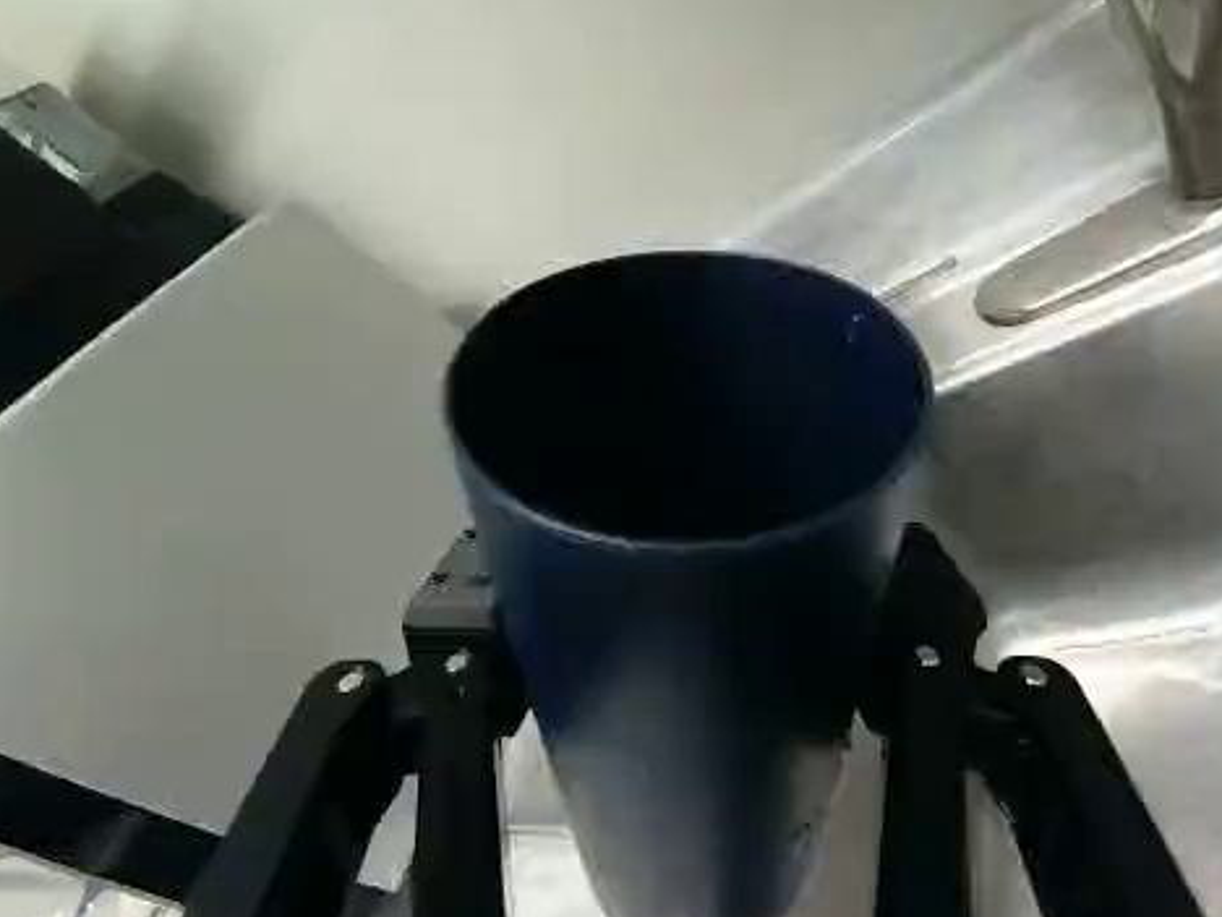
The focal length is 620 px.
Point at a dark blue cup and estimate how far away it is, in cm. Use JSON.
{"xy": [682, 429], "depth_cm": 16.0}
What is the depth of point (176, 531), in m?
0.32
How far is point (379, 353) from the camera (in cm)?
44.6
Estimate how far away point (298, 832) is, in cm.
9.3
